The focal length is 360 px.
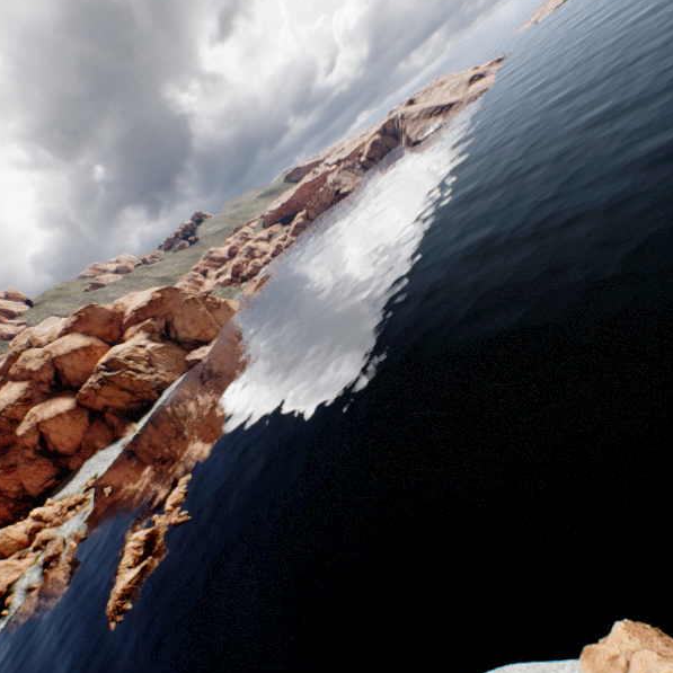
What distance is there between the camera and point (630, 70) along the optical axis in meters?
58.2

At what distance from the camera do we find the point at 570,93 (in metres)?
67.4

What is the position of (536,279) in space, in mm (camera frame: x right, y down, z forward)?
(19484, -5550, 35623)

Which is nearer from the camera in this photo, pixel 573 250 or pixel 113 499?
pixel 573 250

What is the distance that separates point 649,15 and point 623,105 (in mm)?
42105

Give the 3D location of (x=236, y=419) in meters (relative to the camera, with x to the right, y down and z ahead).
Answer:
(-15.33, 12.83, 54.59)

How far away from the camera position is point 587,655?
1515cm

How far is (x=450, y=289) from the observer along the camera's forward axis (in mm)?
44002

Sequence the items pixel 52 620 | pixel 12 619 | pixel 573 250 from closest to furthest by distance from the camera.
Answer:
pixel 573 250, pixel 52 620, pixel 12 619

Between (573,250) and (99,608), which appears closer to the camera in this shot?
(573,250)

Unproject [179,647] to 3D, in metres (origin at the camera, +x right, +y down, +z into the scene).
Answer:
(-13.04, 25.93, 29.23)

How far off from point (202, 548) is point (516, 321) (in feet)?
126

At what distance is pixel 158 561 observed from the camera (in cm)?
4005

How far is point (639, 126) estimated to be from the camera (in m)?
44.3

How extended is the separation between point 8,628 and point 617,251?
8970 centimetres

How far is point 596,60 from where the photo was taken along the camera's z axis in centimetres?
7188

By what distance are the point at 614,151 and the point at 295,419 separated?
163ft

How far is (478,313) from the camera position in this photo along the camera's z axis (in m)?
37.2

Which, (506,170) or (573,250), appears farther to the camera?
(506,170)

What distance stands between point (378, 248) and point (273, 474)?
158 ft

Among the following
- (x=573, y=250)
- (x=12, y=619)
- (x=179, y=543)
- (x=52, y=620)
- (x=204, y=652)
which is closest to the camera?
(x=204, y=652)

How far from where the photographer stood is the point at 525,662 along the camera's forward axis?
1637 centimetres

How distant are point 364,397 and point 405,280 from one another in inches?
872
